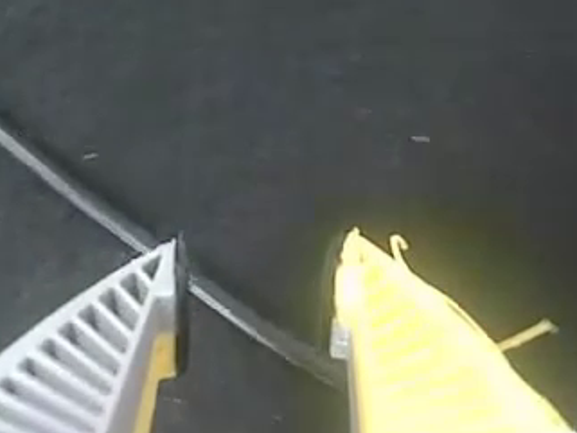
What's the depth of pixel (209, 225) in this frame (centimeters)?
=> 16.8 cm
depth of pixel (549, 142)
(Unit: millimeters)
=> 171 mm
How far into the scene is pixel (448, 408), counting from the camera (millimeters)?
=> 92 mm
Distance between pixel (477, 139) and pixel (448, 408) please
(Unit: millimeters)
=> 90 mm
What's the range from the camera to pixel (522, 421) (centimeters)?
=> 8.9 cm
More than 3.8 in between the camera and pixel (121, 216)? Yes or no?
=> yes
